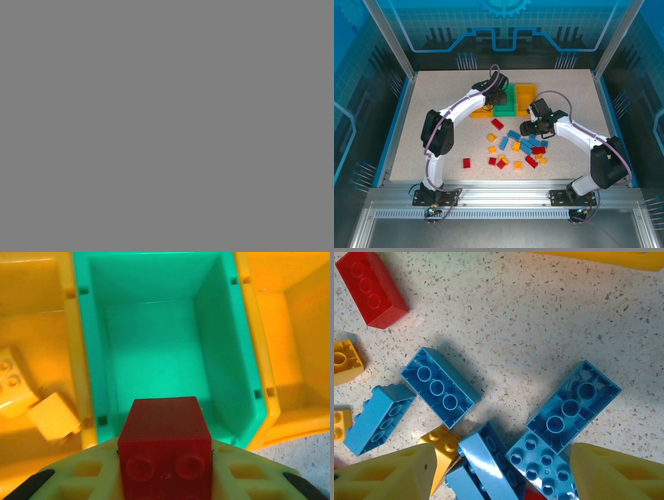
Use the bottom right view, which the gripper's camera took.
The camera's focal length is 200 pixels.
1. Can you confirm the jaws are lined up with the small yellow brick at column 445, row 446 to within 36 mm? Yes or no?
no
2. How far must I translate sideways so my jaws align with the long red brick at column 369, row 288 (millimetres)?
114 left
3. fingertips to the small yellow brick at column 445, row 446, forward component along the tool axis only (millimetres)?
52
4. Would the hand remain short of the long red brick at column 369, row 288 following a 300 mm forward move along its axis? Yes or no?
no
